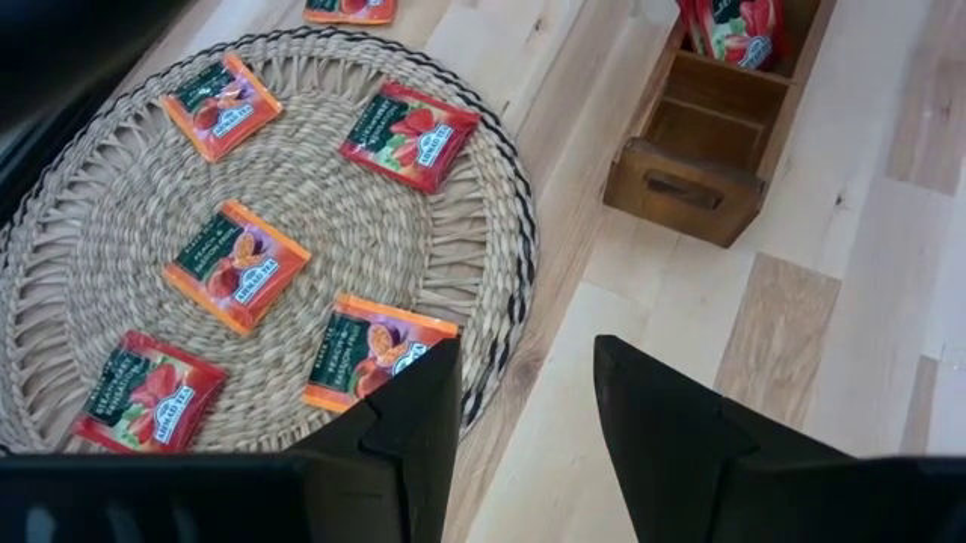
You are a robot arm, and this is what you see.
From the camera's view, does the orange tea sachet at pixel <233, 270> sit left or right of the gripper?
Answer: Left.
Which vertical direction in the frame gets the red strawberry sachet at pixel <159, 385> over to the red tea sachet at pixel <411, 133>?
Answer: Up.
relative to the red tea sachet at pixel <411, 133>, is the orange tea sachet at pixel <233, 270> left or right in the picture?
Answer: Left.
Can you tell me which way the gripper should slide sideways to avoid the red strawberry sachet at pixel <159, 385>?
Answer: Right.
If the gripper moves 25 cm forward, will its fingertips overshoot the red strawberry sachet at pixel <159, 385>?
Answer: Yep.
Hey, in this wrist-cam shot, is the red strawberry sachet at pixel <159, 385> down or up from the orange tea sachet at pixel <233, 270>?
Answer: Down.
